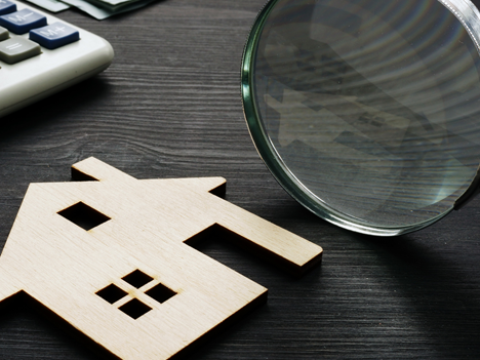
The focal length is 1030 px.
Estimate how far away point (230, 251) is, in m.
0.221
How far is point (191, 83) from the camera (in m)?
0.285
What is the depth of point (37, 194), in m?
0.231
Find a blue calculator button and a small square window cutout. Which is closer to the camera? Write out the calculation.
Blue calculator button: at (54, 35), depth: about 27.6 cm
Small square window cutout: at (84, 215), depth: about 23.0 cm
Compare the depths: 23.0 < 27.6
Closer to the camera: small square window cutout
